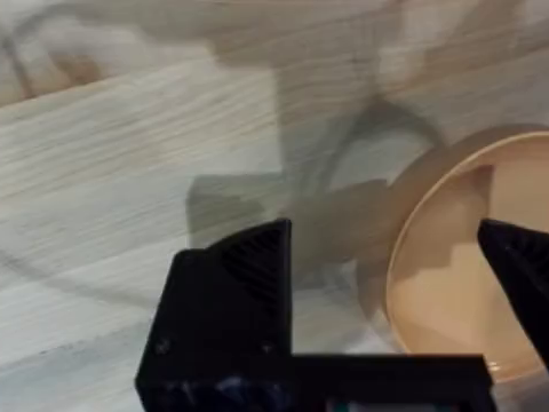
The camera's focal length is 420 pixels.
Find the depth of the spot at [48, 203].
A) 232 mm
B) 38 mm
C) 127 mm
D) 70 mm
A
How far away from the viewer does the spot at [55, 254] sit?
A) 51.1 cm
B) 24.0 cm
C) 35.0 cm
B
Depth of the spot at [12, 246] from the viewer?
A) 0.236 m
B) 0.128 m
A
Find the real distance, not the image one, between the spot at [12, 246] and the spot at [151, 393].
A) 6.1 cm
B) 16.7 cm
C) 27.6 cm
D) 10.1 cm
B
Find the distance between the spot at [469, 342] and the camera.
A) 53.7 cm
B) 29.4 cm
B
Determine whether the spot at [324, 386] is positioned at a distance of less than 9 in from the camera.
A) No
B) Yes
B
